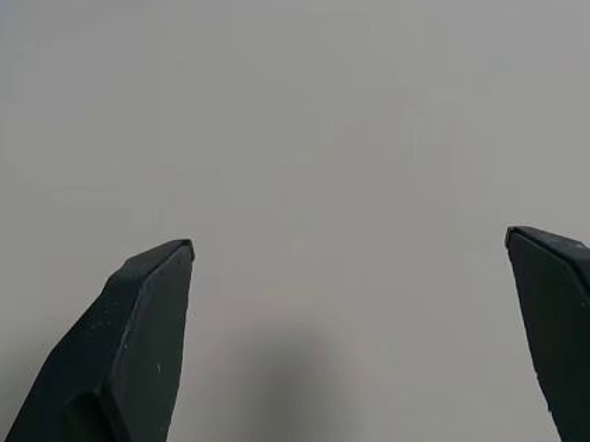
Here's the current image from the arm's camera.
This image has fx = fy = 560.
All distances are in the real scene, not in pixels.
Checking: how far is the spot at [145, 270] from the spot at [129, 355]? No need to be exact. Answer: 2 cm
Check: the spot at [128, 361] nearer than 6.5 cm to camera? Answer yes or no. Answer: no
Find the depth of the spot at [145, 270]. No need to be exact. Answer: 10 cm
